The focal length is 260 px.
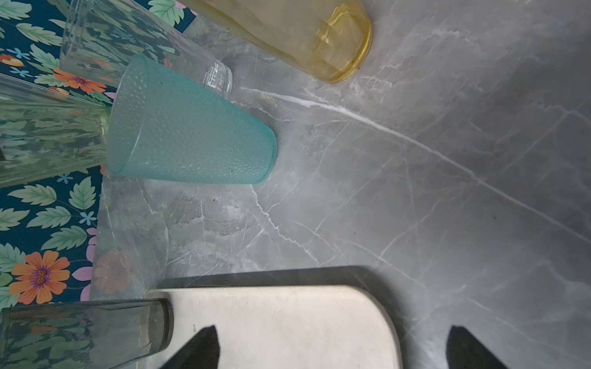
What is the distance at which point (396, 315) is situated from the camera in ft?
0.515

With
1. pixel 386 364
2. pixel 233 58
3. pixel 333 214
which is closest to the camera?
pixel 386 364

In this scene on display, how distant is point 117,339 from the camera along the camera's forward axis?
0.310 meters

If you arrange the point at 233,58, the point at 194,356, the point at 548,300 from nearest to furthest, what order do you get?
the point at 194,356
the point at 548,300
the point at 233,58

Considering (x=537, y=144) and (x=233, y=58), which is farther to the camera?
(x=233, y=58)

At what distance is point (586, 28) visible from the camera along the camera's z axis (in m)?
0.112

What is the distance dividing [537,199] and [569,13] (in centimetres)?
9.0

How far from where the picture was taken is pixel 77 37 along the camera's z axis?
0.805 feet

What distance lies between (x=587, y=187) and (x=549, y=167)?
0.016 meters

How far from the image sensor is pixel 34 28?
53.8cm

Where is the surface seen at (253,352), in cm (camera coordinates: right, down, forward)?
(-3.5, 14.1, 23.9)

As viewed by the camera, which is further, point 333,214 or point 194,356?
point 333,214

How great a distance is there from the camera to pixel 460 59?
15.1 centimetres

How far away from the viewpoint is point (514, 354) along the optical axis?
4.48 inches

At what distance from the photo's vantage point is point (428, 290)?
145mm

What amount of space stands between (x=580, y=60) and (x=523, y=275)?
102 mm

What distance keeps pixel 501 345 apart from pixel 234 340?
0.223m

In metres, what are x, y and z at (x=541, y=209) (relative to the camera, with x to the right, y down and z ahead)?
(0.120, 0.011, 0.114)

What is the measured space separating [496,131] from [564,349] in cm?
10.2

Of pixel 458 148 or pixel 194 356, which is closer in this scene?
pixel 194 356

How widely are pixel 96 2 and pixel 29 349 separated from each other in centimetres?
28.7

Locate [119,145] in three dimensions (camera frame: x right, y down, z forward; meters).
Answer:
(-0.119, -0.025, 0.200)

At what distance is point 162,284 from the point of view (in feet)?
1.299
